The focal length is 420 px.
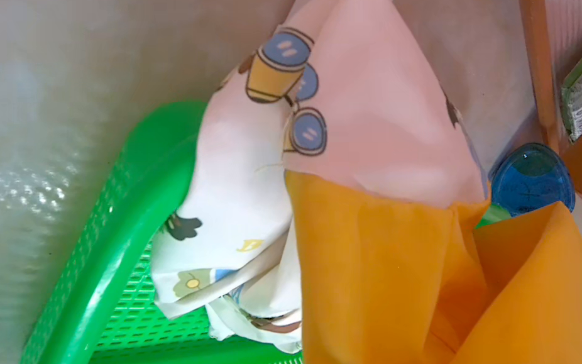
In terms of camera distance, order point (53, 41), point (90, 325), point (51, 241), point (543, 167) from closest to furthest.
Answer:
point (90, 325)
point (53, 41)
point (51, 241)
point (543, 167)

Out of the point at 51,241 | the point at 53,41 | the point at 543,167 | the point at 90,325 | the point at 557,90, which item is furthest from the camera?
the point at 543,167

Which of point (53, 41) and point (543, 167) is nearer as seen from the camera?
point (53, 41)

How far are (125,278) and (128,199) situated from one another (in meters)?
0.027

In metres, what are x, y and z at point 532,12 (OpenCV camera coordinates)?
(0.213, -0.140, 0.344)

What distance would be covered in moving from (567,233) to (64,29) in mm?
237

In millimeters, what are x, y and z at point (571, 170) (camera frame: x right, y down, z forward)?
(413, -16, 573)

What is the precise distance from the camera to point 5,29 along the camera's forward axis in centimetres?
17.9

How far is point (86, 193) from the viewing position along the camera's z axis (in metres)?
0.236

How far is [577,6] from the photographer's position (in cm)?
40.4

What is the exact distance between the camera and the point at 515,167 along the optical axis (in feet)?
1.676

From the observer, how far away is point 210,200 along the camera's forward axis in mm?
156

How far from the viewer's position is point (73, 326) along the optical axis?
152mm

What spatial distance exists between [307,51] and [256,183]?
0.049 meters

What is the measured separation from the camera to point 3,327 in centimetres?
25.4

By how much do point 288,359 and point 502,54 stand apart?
355 millimetres

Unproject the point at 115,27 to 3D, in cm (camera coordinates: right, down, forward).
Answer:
(-7.7, -6.5, 19.9)

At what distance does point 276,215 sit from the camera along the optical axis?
0.559 feet

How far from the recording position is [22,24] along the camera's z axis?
18.1 centimetres

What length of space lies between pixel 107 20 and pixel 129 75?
2.6 cm

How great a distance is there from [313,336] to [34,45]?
162 mm
